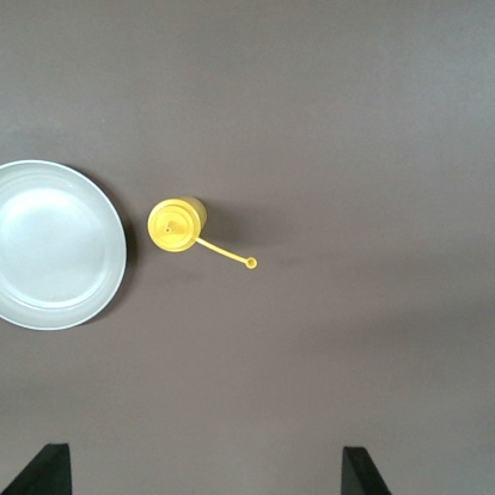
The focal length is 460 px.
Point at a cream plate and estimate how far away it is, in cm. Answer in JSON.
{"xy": [38, 236], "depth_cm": 54.7}
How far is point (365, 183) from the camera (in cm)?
54.9
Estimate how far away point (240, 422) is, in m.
0.62
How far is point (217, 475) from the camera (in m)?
0.64
